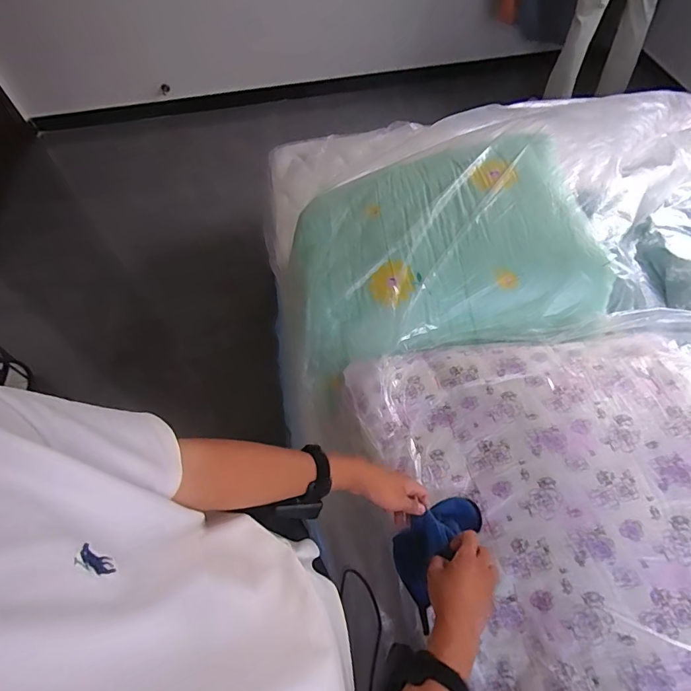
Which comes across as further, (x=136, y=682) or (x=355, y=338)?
(x=355, y=338)

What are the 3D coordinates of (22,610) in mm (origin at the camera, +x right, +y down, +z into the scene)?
(-148, 122, 198)

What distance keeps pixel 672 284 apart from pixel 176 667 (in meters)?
1.32

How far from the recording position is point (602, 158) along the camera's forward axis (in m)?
0.98

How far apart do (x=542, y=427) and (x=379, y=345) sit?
0.38 m

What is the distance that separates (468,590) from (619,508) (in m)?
0.27

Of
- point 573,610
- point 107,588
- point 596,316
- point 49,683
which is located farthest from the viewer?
point 596,316

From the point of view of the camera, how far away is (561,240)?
88.6 cm

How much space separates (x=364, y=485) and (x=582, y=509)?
332 millimetres

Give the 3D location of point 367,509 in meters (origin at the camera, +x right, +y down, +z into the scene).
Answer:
(0.045, 0.330, 0.868)

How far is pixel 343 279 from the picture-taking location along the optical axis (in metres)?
0.98

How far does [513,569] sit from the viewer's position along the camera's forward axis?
654 mm

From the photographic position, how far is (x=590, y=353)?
809 mm

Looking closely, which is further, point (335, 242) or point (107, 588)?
point (335, 242)

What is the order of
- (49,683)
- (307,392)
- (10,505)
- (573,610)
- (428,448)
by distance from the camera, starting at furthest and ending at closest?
(307,392)
(428,448)
(573,610)
(10,505)
(49,683)

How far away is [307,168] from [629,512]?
163.5 cm

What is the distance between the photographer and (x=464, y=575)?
1.885 ft

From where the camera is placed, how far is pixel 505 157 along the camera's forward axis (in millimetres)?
1012

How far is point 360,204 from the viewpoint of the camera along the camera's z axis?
3.533ft

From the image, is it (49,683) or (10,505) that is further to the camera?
(10,505)

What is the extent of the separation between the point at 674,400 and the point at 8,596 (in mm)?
866

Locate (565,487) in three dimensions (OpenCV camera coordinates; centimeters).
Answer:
(33.9, 21.9, 66.2)

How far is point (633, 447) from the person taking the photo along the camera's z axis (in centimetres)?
67.4
